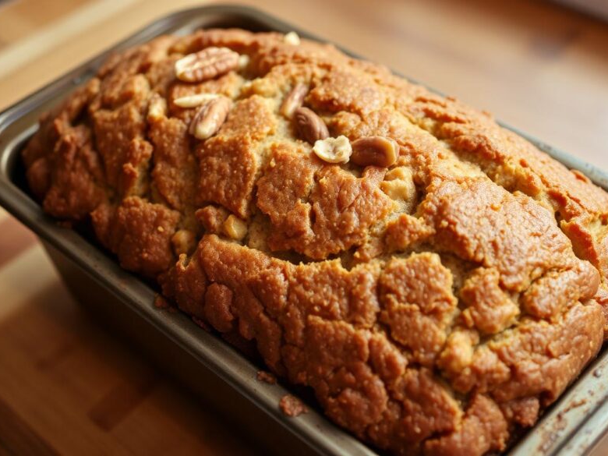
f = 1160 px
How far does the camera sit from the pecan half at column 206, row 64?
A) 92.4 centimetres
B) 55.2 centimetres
B
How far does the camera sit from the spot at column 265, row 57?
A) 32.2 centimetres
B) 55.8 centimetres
B
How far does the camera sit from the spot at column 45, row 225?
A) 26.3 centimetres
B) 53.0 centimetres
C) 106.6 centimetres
B
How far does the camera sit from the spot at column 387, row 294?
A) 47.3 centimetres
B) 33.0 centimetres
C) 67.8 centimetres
A
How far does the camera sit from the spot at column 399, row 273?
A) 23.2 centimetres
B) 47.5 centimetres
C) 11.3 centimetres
B
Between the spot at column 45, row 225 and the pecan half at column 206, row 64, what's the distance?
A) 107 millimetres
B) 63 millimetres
A
